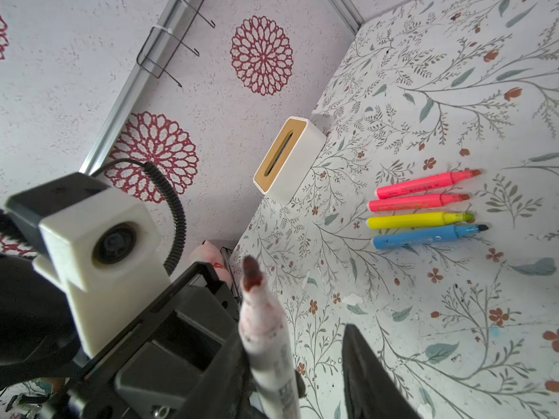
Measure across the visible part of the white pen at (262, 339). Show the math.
Physical size ≈ 1.4 cm
Edges: (242, 343), (289, 334)
Size in pixels = √((289 - 242)² + (343 - 334)²) = 48 px
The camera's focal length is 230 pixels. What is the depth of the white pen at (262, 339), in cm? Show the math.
Distance from the camera = focal length · physical size / size in pixels = 230 · 1.4 / 48 = 6.7 cm
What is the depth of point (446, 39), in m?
0.371
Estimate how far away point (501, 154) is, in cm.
24.6
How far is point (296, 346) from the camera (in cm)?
34.8
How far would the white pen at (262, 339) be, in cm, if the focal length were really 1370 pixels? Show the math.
Distance from the camera = focal length · physical size / size in pixels = 1370 · 1.4 / 48 = 40.0 cm
